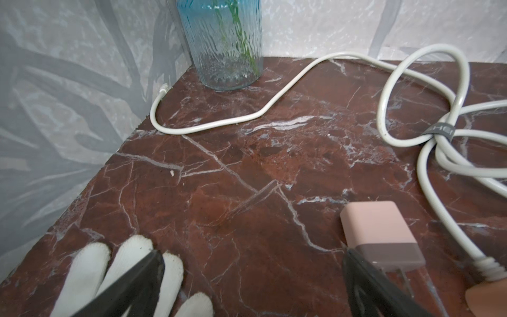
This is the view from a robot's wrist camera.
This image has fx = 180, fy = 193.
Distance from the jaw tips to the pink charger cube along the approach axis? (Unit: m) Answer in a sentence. The pink charger cube is 0.031 m ahead.
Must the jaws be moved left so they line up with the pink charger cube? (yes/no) No.
